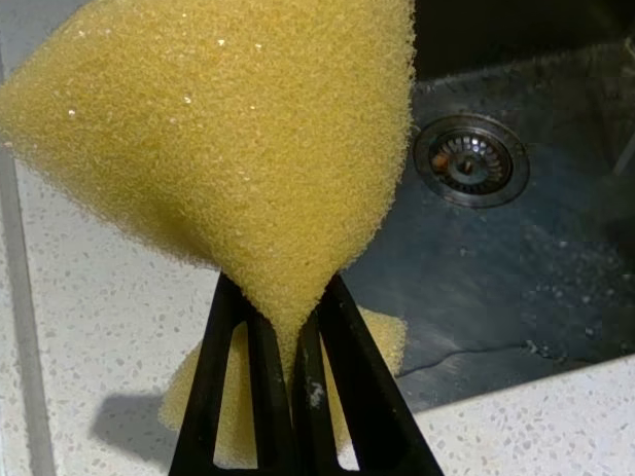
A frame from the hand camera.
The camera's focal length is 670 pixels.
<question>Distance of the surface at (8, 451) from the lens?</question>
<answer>The camera is 26.6 centimeters from the surface at (8, 451).</answer>
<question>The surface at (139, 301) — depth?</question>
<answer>Somewhere near 35.5 centimeters.</answer>
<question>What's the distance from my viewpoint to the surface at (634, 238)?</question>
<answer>Roughly 68.1 centimeters from the viewpoint.</answer>
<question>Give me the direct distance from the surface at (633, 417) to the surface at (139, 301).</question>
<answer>roughly 26.0 centimeters</answer>
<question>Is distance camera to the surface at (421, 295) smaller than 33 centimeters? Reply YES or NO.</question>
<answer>NO</answer>
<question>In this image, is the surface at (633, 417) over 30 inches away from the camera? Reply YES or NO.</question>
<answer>NO</answer>
